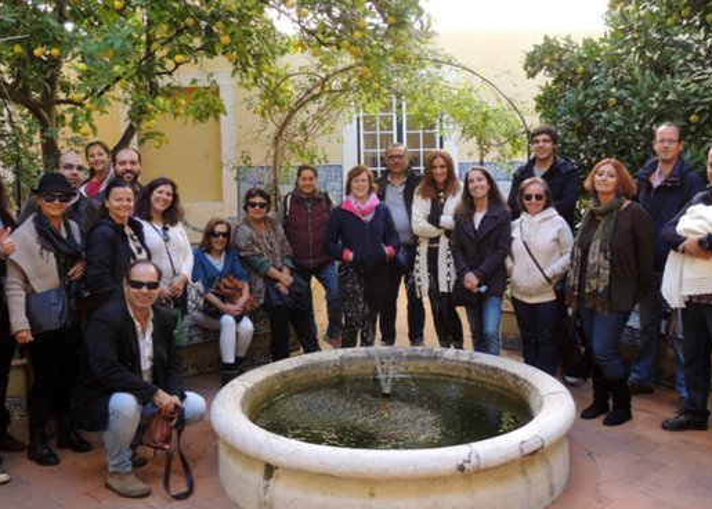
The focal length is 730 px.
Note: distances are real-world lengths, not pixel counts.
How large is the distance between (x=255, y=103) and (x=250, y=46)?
468cm

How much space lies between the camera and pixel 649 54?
6.29 meters

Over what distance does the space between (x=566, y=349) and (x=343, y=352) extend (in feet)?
5.84

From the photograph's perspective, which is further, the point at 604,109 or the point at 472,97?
the point at 472,97

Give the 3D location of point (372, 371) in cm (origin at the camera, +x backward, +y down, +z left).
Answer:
(-528, 84, -12)

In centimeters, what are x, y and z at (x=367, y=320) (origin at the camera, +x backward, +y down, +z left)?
(-626, 56, -10)

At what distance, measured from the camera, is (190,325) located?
6.02 meters

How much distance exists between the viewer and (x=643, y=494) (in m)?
3.89

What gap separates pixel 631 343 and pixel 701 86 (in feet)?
7.00

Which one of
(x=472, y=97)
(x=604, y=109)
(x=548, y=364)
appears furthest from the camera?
(x=472, y=97)

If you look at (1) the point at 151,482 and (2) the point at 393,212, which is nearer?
(1) the point at 151,482

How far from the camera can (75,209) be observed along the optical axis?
513 cm

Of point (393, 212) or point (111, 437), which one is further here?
point (393, 212)

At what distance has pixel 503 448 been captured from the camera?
3484 millimetres

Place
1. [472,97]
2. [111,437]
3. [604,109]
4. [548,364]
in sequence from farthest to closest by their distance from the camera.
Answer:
[472,97] > [604,109] > [548,364] > [111,437]

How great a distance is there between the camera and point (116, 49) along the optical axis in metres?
4.68

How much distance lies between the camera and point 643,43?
6.30 m

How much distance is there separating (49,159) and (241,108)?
21.6 ft

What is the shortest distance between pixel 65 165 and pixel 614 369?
410 cm

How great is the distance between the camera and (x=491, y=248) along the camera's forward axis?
5433mm

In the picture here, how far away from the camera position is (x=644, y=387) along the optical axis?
215 inches

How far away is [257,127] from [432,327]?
584 centimetres

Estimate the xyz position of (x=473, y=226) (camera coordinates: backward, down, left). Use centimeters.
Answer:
(-547, -22, -89)
